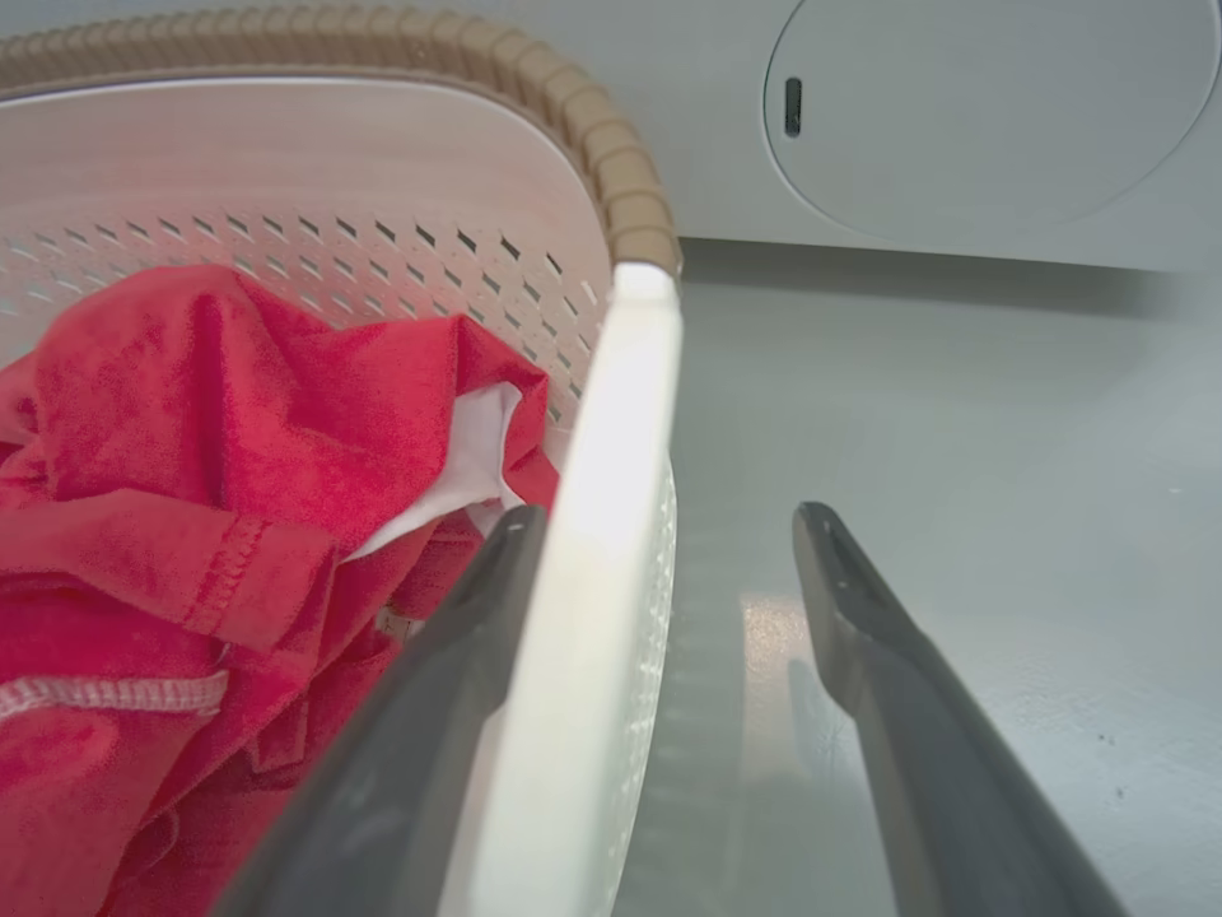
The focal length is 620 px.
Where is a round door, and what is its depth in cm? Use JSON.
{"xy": [996, 116], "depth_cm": 17.6}
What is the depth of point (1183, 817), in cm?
18.1
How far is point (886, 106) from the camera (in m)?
0.179
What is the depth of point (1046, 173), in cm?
19.0
